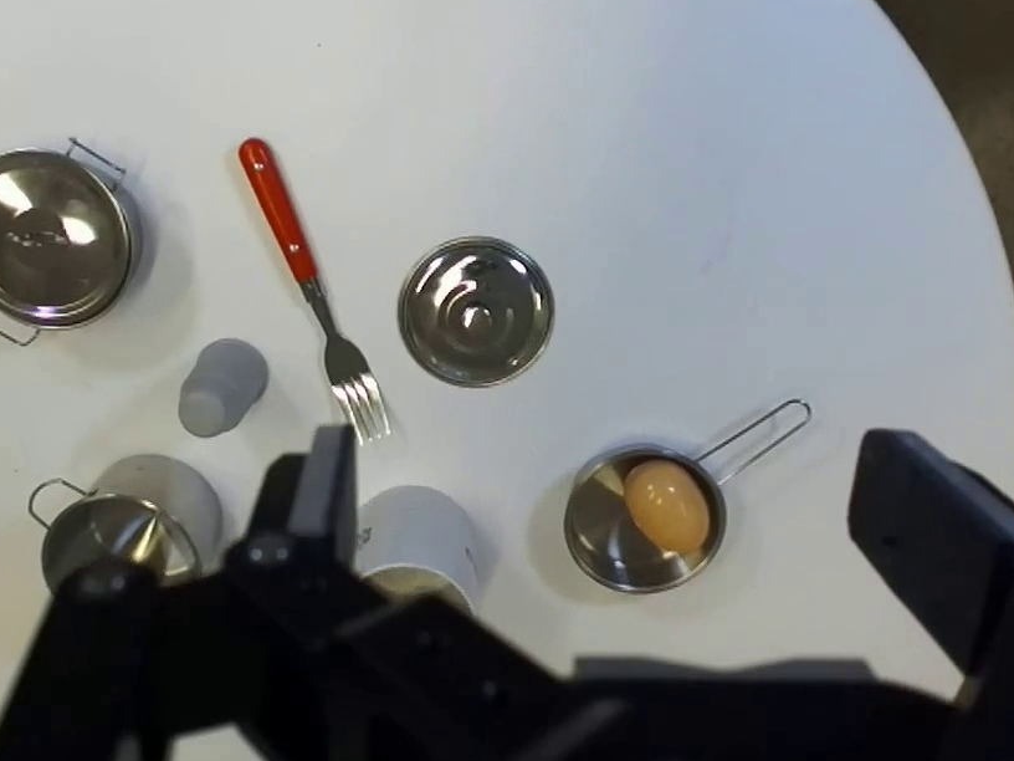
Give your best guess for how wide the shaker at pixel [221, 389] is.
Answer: 3.7 cm
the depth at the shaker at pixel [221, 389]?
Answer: 49.5 cm
